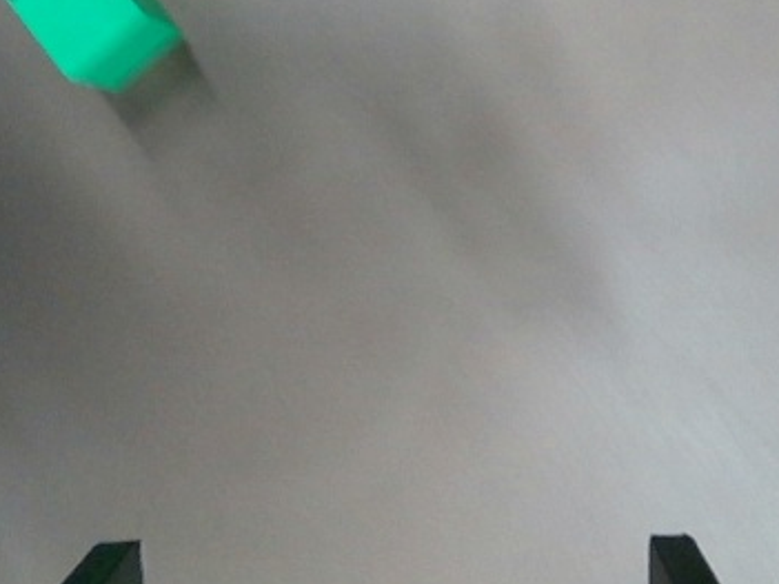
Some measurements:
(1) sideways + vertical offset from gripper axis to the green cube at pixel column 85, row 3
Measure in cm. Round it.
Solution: 11 to the left, 12 up
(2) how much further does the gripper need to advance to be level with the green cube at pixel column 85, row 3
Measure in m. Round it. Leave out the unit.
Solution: 0.14
